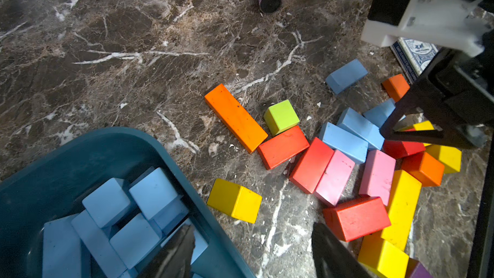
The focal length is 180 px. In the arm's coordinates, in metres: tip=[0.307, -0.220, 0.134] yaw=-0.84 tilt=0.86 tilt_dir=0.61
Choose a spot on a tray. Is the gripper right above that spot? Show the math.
Tray: at (134, 131)
Where the gripper would land: (237, 218)
Error right in the picture: about -0.091 m
Error up in the picture: about 0.067 m
Picture right, in the arm's axes = (cos(yaw), sin(yaw)) = (cos(-0.84), sin(-0.84)) = (0.667, -0.745)
Picture up, in the arm's axes = (-sin(yaw), cos(yaw)) = (0.745, 0.667)
Move = error right * picture right + error up * picture up = -0.091 * (0.667, -0.745) + 0.067 * (0.745, 0.667) = (-0.011, 0.112) m
Goal = tip + move = (0.307, -0.220) + (-0.011, 0.112) = (0.296, -0.108) m
Distance to move = sqrt((-0.011)^2 + 0.112^2) = 0.113 m
Lined up (within 0.02 m)? 0.113 >= 0.02, so no
